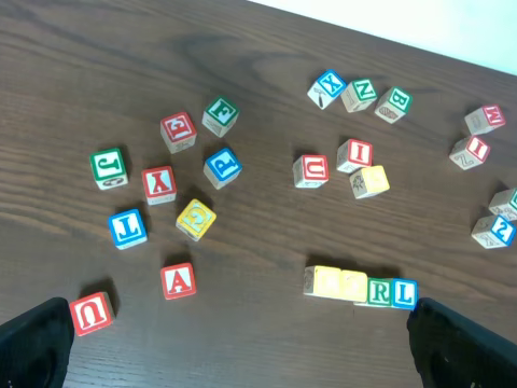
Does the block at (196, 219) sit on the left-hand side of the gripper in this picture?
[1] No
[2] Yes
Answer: [2] Yes
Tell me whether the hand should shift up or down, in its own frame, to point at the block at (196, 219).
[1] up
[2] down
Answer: [2] down
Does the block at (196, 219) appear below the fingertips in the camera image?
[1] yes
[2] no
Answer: [2] no
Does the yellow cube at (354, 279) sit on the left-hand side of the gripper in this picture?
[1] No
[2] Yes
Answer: [1] No
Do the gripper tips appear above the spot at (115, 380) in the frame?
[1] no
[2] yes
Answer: [2] yes
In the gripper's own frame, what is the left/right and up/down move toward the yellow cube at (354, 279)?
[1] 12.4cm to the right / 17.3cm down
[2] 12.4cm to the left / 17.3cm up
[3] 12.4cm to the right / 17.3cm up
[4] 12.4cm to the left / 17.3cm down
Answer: [1] 12.4cm to the right / 17.3cm down
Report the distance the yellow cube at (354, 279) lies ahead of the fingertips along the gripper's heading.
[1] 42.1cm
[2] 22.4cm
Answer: [2] 22.4cm
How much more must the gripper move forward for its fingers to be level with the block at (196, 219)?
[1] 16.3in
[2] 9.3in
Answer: [2] 9.3in
